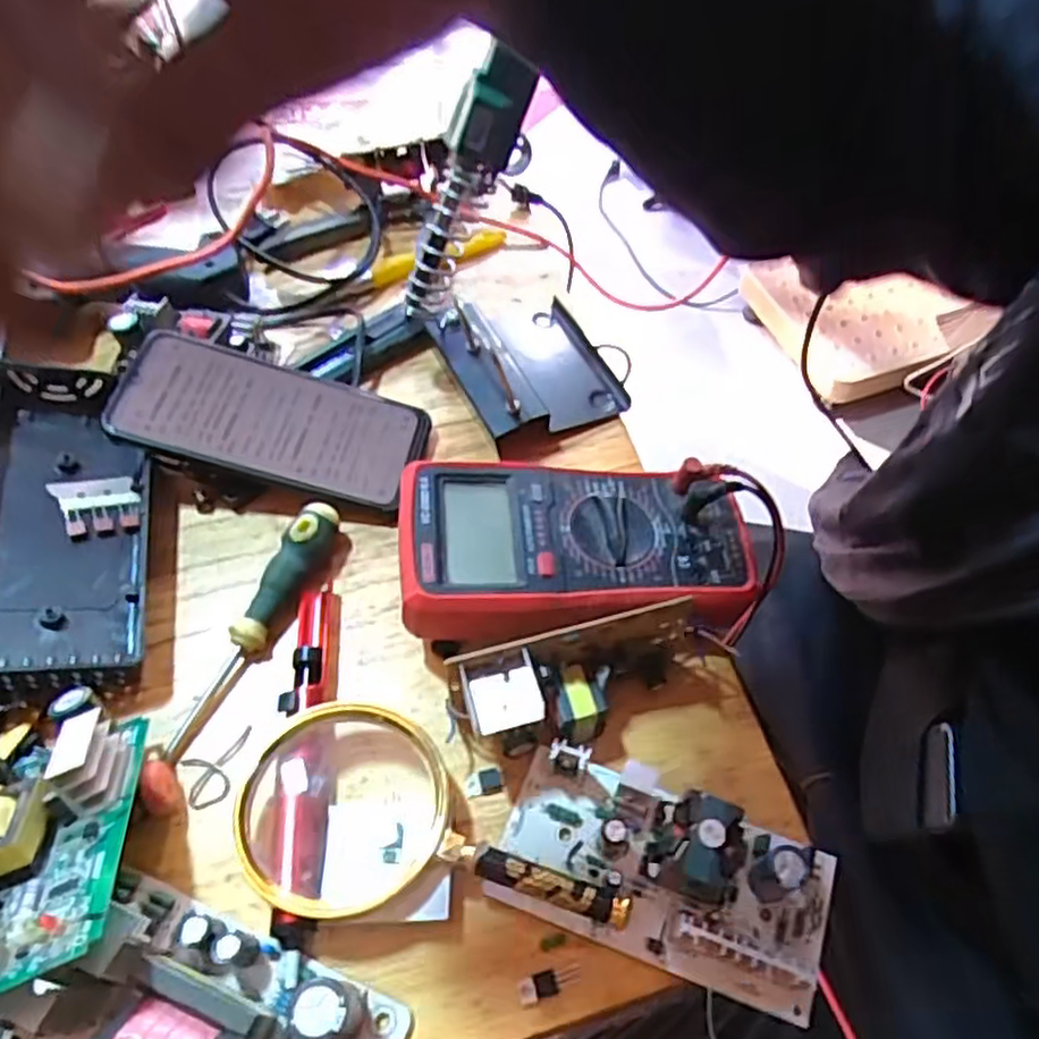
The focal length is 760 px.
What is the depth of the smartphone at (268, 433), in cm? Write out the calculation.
Edge pixels: (127, 365), (425, 456)
Physical span parallel to the image plane ≈ 17.9 cm
Span in the image = √((425 - 127)² + (456 - 365)²) = 312 px
Distance = focal length × physical span / span in the image = 760 × 17.9 / 312 = 43.6 cm
